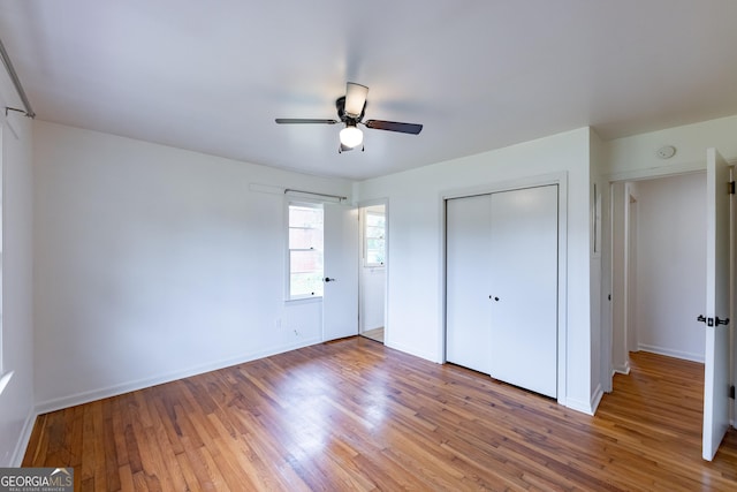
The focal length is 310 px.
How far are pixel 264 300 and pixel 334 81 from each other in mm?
2928

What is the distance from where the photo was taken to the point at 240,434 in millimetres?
2373

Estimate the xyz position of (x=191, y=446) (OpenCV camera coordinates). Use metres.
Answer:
(-1.26, 1.42, 2.23)

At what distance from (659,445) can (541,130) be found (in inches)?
101

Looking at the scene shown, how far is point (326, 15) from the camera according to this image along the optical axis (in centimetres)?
142

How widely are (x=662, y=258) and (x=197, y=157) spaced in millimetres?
5847

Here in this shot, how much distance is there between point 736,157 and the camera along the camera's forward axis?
2.40m

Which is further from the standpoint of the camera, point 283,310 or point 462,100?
point 283,310

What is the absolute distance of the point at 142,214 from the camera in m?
3.13

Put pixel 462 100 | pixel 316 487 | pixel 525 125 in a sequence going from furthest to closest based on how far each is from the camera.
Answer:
pixel 525 125
pixel 462 100
pixel 316 487

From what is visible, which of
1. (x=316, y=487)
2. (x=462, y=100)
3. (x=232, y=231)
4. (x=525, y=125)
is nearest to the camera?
(x=316, y=487)

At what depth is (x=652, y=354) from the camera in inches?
161

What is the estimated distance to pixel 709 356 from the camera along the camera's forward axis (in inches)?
81.6

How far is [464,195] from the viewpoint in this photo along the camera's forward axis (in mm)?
3611

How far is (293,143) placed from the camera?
10.3ft

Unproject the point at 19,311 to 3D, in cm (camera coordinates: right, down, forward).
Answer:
(-241, 45, 216)

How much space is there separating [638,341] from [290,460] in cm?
474

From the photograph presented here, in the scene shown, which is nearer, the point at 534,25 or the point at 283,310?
the point at 534,25

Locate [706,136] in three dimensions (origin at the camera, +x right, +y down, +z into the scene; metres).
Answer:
(2.70, -0.87, 2.51)

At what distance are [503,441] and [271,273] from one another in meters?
3.09

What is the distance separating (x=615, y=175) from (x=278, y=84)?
3.07 metres

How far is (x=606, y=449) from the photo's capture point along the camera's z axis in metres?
2.19

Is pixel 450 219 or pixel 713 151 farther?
pixel 450 219
